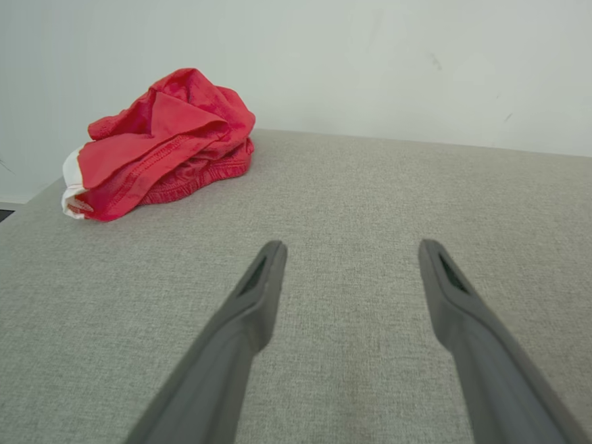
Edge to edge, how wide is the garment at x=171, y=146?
161 mm
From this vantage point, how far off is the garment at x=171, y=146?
270 mm
